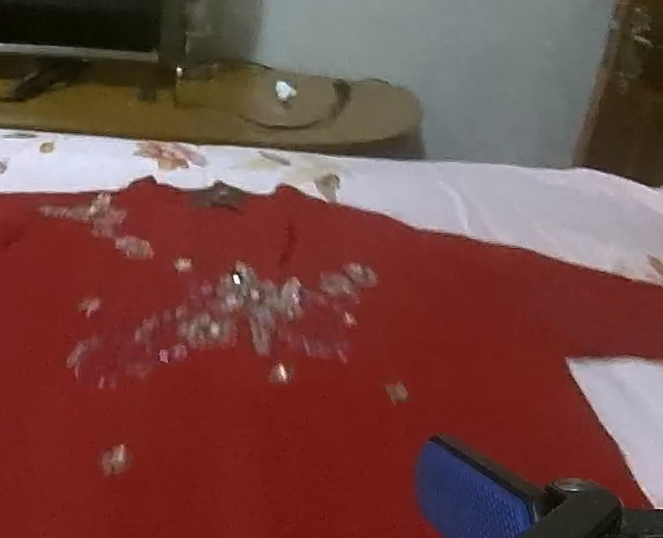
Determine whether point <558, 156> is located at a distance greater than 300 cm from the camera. Nope
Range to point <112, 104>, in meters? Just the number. 1.001
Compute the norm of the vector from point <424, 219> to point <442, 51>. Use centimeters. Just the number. 88.1
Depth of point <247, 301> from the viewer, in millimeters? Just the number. 453
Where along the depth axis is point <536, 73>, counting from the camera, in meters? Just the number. 1.493
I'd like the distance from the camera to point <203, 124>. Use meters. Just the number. 0.996
